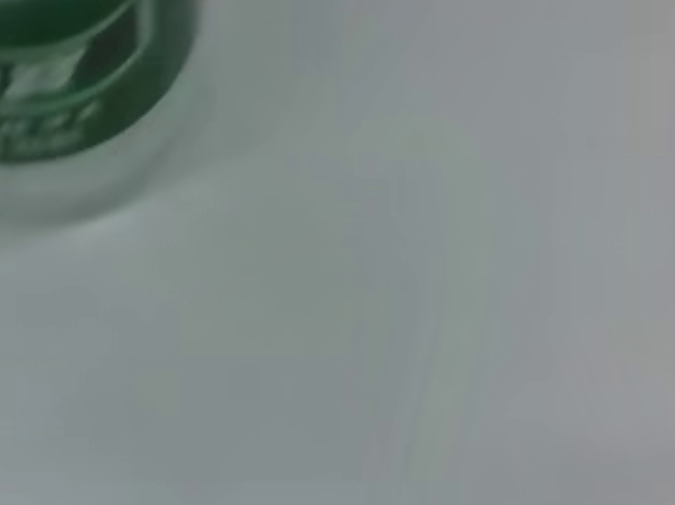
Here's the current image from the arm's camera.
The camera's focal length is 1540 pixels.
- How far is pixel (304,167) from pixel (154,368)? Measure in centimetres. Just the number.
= 4.5
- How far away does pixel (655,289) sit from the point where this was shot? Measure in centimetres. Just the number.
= 26.7
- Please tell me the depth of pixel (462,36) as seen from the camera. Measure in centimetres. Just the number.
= 28.0
